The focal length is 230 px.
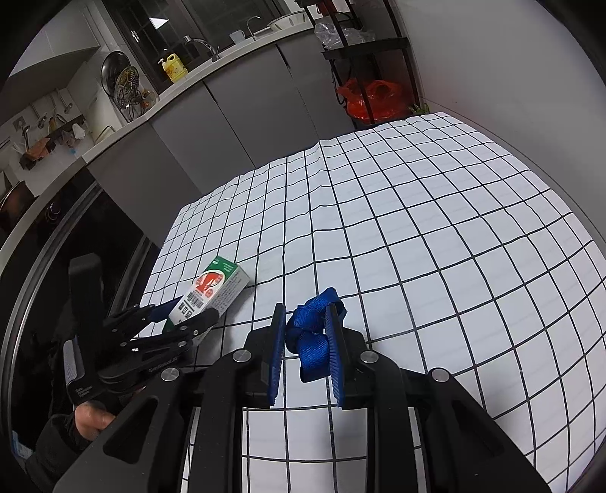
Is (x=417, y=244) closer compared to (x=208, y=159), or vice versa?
(x=417, y=244)

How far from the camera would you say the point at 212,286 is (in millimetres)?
235

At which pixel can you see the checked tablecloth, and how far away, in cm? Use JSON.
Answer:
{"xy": [417, 247], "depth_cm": 21.3}

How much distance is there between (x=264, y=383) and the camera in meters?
0.069

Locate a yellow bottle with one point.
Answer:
(174, 68)

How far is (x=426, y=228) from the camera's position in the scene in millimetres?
222

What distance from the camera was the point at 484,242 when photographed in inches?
7.11

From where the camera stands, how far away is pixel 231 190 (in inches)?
18.20

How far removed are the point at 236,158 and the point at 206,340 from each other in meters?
1.028

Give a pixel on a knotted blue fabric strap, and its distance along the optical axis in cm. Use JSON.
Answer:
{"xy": [313, 334], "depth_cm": 11.6}

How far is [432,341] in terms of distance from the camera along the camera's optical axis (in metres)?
0.155

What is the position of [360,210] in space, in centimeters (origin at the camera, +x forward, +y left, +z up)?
(27.8, -6.9, 6.0)

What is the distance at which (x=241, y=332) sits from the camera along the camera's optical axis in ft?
0.765

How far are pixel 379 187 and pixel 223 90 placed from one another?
36.68 inches

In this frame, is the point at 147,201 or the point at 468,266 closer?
the point at 468,266

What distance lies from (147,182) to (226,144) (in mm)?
421

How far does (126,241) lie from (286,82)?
89.3 cm

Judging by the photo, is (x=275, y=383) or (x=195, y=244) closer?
(x=275, y=383)

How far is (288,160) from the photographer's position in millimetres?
444

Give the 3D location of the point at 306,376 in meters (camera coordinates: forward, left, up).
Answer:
(0.103, -0.001, -0.057)
